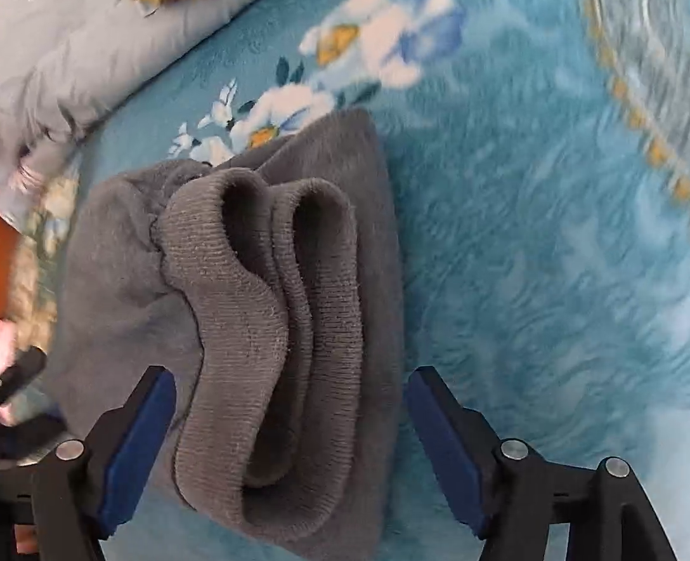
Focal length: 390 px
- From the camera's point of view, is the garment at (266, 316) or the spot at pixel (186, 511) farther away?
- Farther: the spot at pixel (186, 511)
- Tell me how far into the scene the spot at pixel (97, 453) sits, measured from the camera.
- It's 66mm away.
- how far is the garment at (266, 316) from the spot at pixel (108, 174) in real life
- I get 358mm.
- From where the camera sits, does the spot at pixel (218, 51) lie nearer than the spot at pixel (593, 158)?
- Nope
